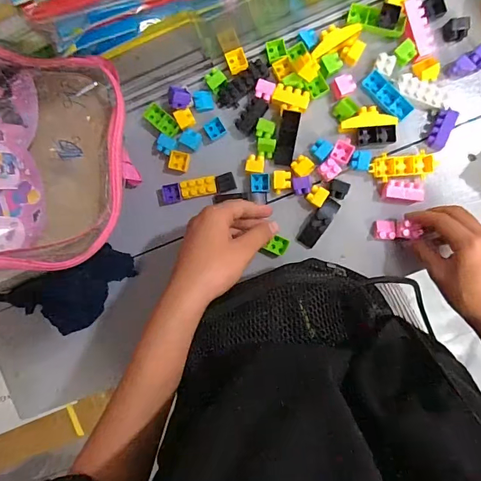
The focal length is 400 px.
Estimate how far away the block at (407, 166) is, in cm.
42.6
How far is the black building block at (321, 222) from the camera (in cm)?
43.8
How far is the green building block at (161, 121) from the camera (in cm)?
44.3
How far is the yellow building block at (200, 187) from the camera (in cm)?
44.3
